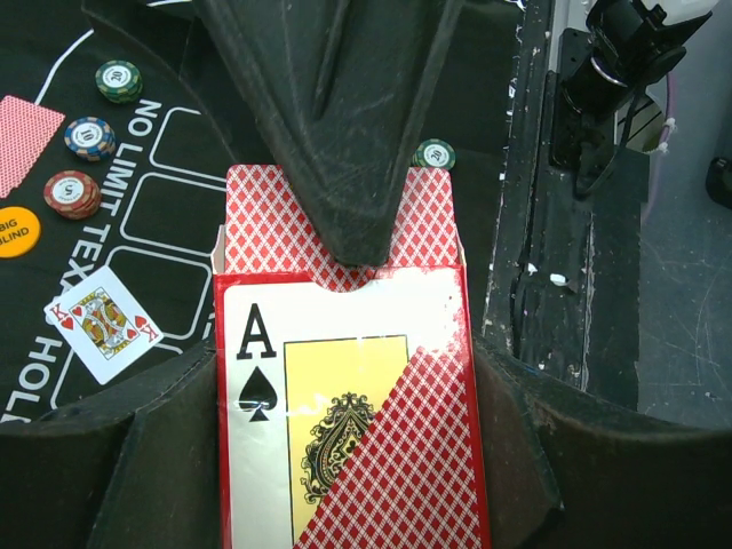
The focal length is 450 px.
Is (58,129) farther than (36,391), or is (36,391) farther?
(58,129)

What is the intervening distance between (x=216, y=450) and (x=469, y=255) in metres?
0.424

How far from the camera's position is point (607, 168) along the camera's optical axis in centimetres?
48.9

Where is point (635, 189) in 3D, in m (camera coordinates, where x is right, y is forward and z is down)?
(0.309, 0.493, -0.099)

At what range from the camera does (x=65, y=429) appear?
33 millimetres

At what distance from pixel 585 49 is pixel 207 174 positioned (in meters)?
0.470

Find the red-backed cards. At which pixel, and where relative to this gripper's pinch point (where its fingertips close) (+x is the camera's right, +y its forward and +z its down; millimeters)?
(421, 229), offset (19, -27, -31)

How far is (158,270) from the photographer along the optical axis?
1.329 feet

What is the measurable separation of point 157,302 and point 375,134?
352 millimetres

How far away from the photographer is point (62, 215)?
0.410 m

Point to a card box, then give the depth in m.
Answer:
(343,435), 0.105 m

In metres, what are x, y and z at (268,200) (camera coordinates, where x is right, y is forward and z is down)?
(-0.024, 0.120, -0.021)

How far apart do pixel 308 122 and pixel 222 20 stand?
0.082 feet

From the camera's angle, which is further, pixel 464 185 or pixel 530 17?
pixel 530 17

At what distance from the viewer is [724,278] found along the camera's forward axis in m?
0.469

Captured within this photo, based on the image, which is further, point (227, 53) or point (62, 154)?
point (62, 154)

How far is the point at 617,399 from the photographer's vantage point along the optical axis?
0.416 meters

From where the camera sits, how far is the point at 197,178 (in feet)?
1.432

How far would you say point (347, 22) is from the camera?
0.095 m
